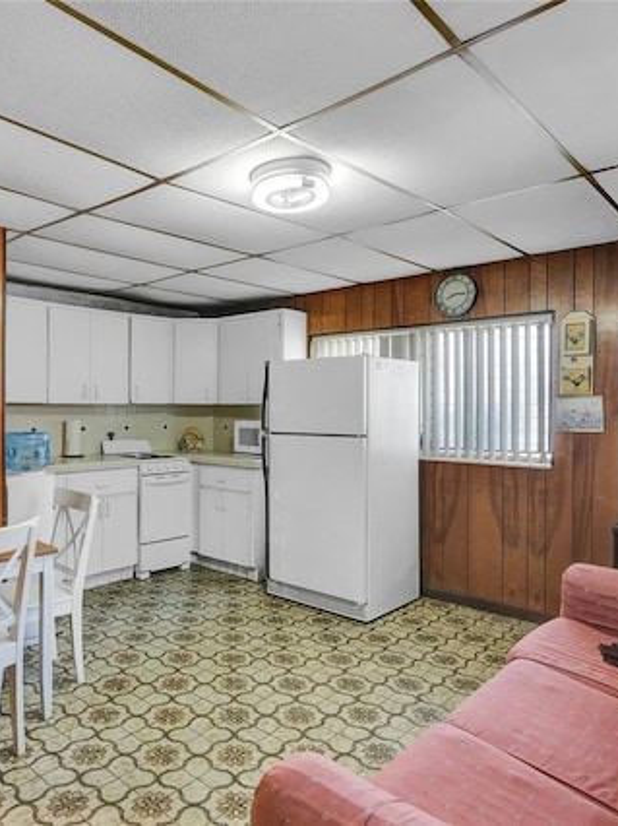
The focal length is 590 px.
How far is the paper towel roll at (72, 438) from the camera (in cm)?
507.2
